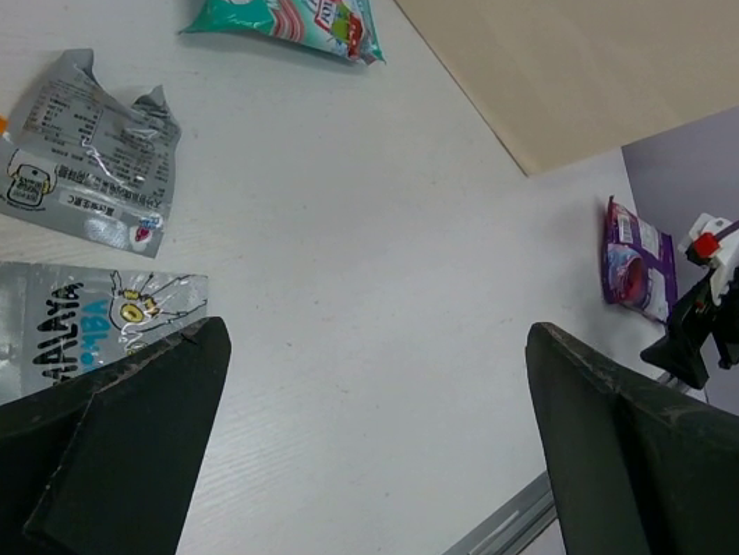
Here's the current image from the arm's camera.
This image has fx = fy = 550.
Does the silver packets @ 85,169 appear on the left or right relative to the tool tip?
From what I can see, left.
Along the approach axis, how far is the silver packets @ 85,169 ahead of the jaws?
151mm.
